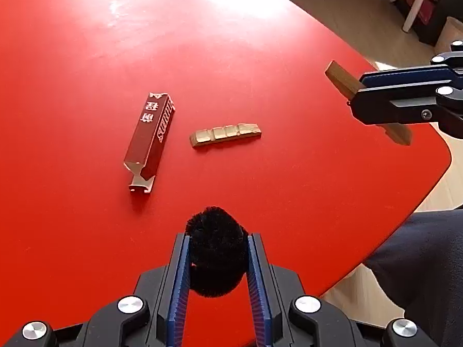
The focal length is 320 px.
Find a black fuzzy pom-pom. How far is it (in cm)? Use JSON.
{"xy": [219, 249], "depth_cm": 11.1}
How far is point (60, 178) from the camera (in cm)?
22.7
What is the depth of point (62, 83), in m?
0.289
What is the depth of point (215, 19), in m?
0.376
